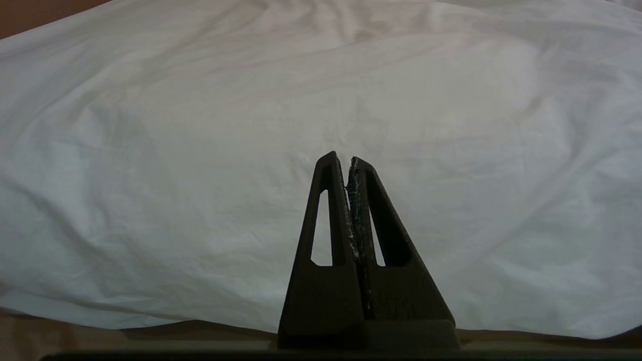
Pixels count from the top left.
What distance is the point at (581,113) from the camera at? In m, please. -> 0.36 m
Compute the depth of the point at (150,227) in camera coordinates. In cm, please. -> 36 cm
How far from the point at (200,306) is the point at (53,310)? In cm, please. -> 32 cm
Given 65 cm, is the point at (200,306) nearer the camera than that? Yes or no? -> yes
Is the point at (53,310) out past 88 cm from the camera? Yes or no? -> no
